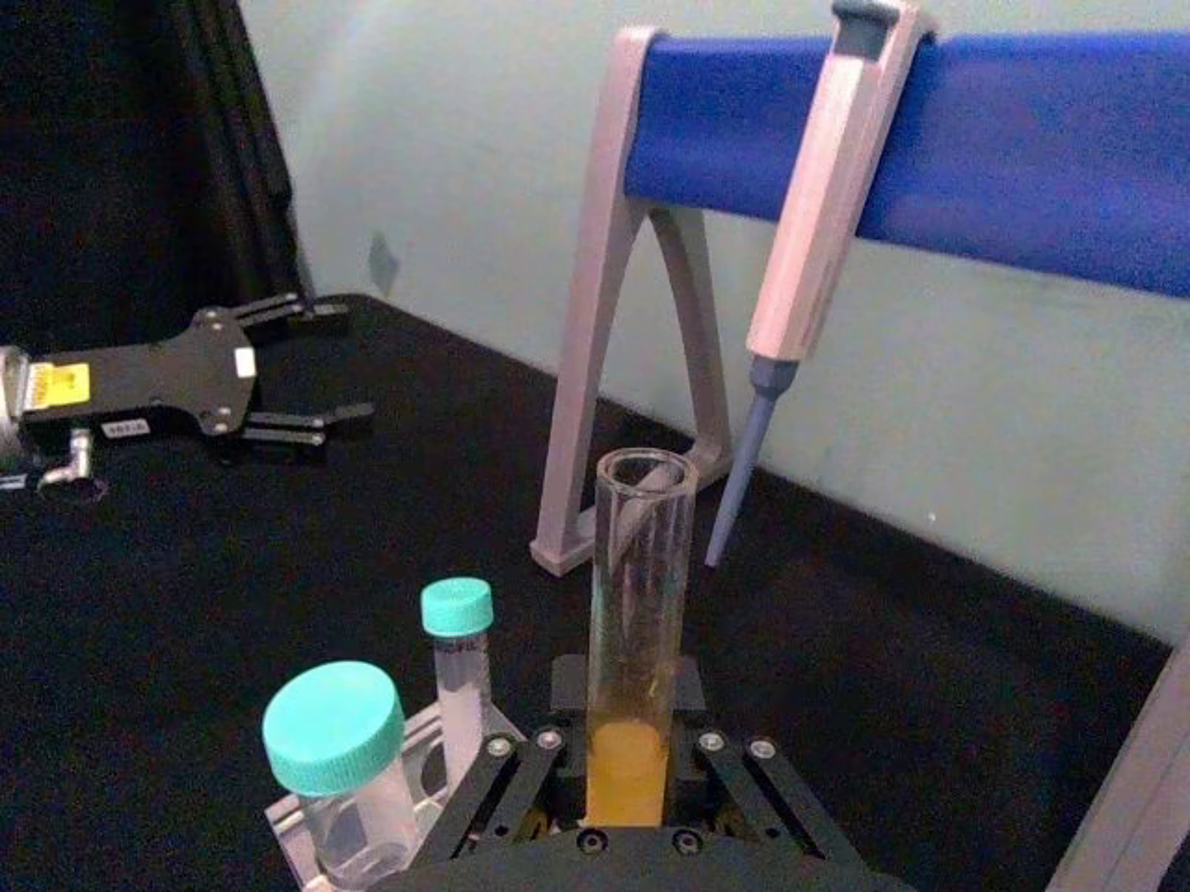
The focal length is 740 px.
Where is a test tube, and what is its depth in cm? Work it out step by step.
Location: (634, 612)
Edge pixels: (590, 635), (679, 640)
Size in the image = sqrt((679 - 590)^2 + (640 - 635)^2) = 89 px
Actual size: about 1.6 cm
Distance from the camera = focal length * actual size / size in the image = 740 * 1.6 / 89 = 13.3 cm
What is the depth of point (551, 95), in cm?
53.5
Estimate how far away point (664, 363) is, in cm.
55.4
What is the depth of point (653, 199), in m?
0.36
